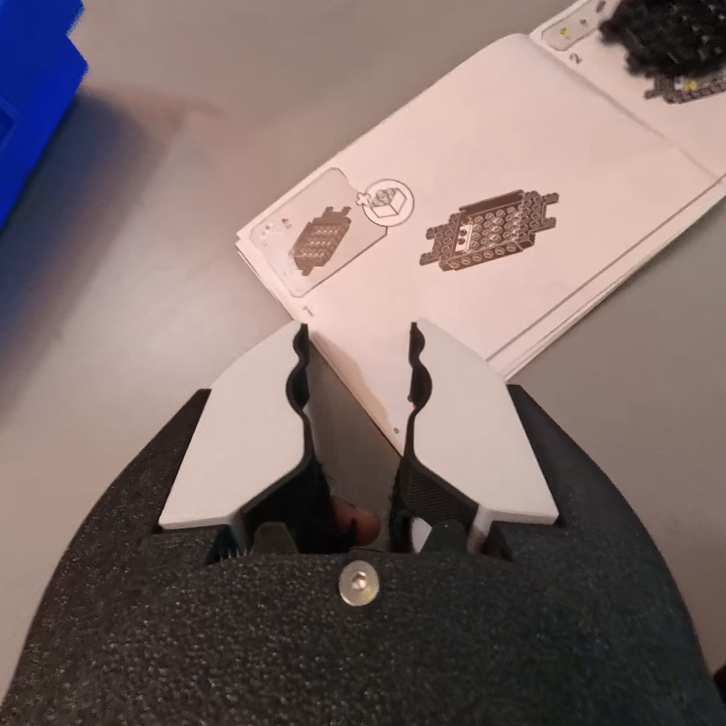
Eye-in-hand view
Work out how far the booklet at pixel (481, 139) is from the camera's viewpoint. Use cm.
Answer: 16.3
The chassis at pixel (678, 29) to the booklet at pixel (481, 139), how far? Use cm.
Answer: 11.3
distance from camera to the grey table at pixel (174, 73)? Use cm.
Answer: 18.5
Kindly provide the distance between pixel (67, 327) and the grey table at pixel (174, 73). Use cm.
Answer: 15.4
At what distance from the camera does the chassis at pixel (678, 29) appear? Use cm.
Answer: 16.2
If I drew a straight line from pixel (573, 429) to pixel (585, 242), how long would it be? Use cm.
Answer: 8.2
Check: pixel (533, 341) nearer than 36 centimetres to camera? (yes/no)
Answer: yes
